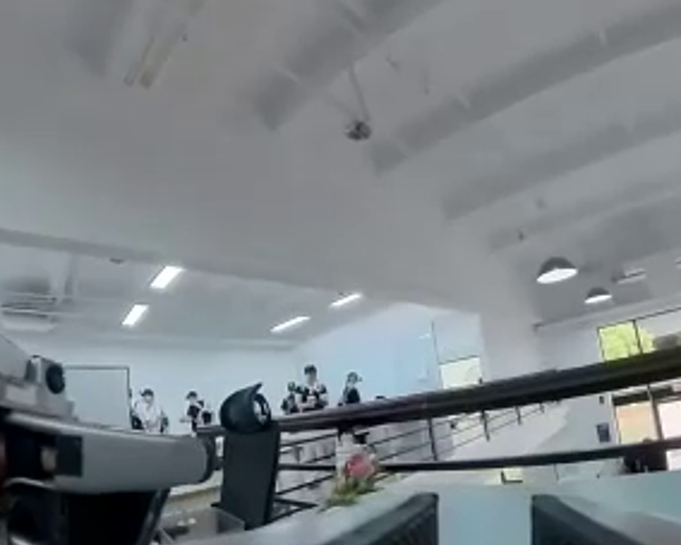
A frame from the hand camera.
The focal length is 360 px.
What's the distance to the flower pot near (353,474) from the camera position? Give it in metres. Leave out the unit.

0.74

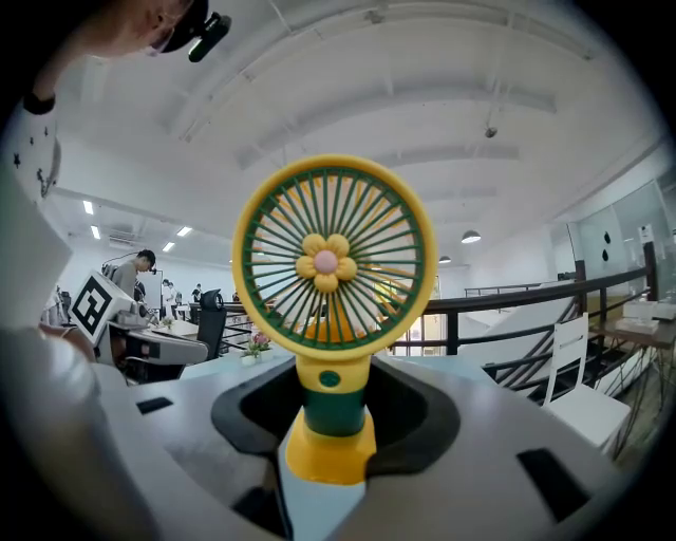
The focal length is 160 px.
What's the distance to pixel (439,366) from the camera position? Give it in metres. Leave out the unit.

0.57

